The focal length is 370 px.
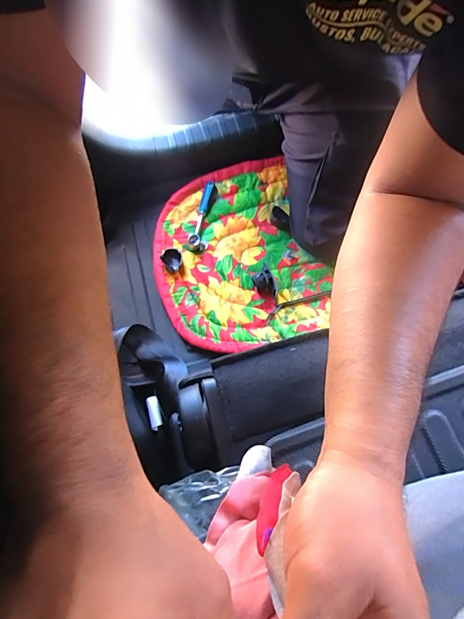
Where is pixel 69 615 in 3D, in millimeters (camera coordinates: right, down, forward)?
(-56, 105, 129)

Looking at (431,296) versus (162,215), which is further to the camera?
(162,215)

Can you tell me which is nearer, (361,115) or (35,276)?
(35,276)

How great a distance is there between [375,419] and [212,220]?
1.767 ft

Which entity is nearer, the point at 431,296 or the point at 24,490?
the point at 24,490

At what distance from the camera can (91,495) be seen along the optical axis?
0.157m

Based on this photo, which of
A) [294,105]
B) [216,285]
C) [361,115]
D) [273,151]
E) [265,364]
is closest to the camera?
[265,364]

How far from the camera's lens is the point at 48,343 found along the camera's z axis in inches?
6.95

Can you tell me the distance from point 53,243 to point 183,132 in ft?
1.845

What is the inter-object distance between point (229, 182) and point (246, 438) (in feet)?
1.638

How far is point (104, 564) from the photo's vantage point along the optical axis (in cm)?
14.0

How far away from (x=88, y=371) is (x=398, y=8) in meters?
0.289

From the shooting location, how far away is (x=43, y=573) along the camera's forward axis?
142 mm

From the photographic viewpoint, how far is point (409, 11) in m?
0.233

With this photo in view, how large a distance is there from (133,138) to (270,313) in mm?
376

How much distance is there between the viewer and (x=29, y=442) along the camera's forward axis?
164mm

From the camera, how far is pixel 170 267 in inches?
25.57

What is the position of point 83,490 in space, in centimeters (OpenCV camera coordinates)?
(-6.2, 7.6, 15.7)

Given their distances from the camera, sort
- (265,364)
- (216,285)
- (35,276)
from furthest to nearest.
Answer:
(216,285) > (265,364) > (35,276)

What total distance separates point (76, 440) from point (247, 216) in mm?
586

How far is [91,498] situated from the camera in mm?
156

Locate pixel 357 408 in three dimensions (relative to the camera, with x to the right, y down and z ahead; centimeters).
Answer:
(7.4, 5.9, 22.1)

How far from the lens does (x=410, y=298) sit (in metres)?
0.259
